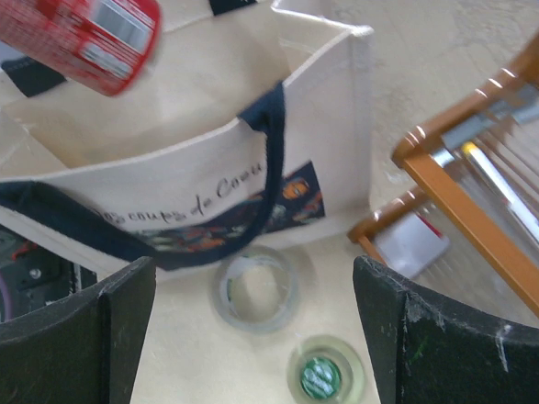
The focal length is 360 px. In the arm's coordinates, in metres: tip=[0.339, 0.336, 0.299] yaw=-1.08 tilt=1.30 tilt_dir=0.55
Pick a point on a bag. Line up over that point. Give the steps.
Bag: pixel (153, 171)
Where the gripper would land: (309, 335)
Gap right in the picture: about -0.071 m
Gap up in the picture: about 0.074 m
Picture right, in the arm's axes = (cos(yaw), sin(yaw)) = (cos(-1.08), sin(-1.08)) = (0.471, -0.882)
Picture up, in the arm's axes = (-sin(yaw), cos(yaw)) = (0.882, 0.471)
Move = gap right * picture right + gap up * picture up = -0.071 * (0.471, -0.882) + 0.074 * (0.882, 0.471) = (0.032, 0.097) m
Goal = tip + move = (0.339, 0.336) + (0.032, 0.097) = (0.371, 0.433) m
Distance to move = sqrt(0.032^2 + 0.097^2) = 0.102 m
Lined up before moving (within 0.02 m)? 0.102 >= 0.02, so no
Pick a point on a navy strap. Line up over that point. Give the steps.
Navy strap: pixel (39, 201)
Where the gripper would land: (309, 335)
Gap right in the picture: about -0.165 m
Gap up in the picture: about 0.069 m
Picture right, in the arm's axes = (cos(yaw), sin(yaw)) = (cos(-1.08), sin(-1.08)) = (0.471, -0.882)
Picture up, in the arm's axes = (-sin(yaw), cos(yaw)) = (0.882, 0.471)
Move = gap right * picture right + gap up * picture up = -0.165 * (0.471, -0.882) + 0.069 * (0.882, 0.471) = (-0.017, 0.178) m
Goal = tip + move = (0.339, 0.336) + (-0.017, 0.178) = (0.322, 0.514) m
Distance to move = sqrt((-0.017)^2 + 0.178^2) = 0.179 m
Lined up before moving (within 0.02 m)? 0.179 >= 0.02, so no
